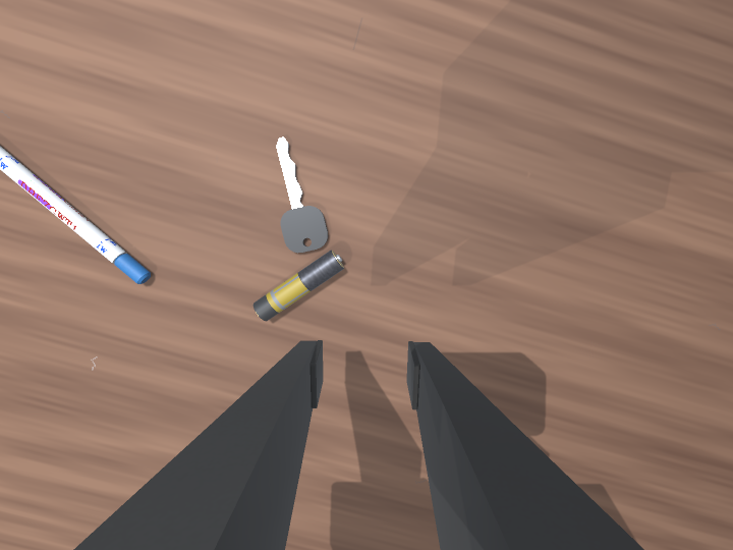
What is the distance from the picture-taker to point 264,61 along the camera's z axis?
0.154 meters

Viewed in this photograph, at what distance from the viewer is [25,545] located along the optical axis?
0.601 ft

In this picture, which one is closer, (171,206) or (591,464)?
(171,206)

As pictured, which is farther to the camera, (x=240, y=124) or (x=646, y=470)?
(x=646, y=470)

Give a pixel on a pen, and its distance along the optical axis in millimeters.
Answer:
(72, 218), 155 millimeters

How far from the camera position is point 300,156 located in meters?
0.160

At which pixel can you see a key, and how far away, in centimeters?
[299, 215], 16.0 centimeters

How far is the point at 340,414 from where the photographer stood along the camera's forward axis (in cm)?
17.7

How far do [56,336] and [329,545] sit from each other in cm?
17.3

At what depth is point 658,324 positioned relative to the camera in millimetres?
173

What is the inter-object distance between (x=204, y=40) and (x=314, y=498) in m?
0.224

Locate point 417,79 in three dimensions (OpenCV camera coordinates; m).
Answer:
(0.023, -0.086, 0.156)

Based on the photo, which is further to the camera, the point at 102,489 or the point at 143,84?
the point at 102,489

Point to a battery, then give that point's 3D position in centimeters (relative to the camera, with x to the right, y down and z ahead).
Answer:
(298, 285), at (-3.0, 0.5, 15.7)

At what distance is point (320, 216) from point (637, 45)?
160 mm

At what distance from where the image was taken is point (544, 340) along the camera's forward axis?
0.173 meters

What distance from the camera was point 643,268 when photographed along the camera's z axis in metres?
0.169

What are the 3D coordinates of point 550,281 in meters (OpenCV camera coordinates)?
(0.088, 0.003, 0.169)

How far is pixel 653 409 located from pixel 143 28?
300 mm

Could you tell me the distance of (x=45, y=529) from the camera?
7.17 inches
